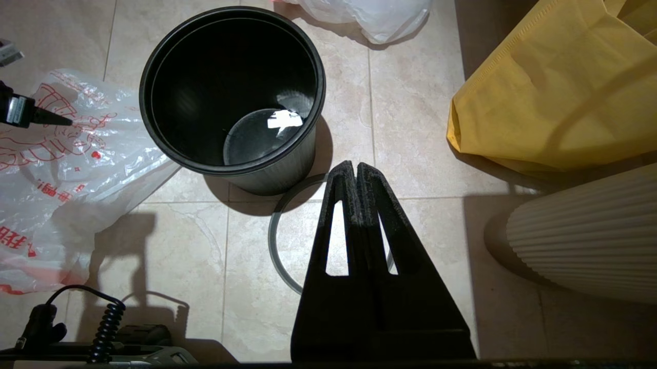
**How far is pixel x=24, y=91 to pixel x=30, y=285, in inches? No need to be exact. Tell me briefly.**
The vector from pixel x=24, y=91 to pixel x=30, y=285 has a length of 17 in.

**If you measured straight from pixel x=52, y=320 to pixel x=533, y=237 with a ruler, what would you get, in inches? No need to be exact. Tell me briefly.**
distance from pixel x=52, y=320 to pixel x=533, y=237 is roughly 27 in

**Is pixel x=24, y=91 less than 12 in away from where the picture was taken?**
nope

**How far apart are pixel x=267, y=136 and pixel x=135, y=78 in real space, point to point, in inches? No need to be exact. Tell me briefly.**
In the real scene, pixel x=267, y=136 and pixel x=135, y=78 are separated by 13 in, point to point.

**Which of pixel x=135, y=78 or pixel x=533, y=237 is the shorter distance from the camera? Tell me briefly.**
Between pixel x=533, y=237 and pixel x=135, y=78, the nearer to the camera turns out to be pixel x=533, y=237.

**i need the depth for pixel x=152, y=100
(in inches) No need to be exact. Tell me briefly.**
Pixel x=152, y=100 sits 18 in from the camera.

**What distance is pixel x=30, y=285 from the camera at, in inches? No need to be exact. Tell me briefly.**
Pixel x=30, y=285 sits 25 in from the camera.

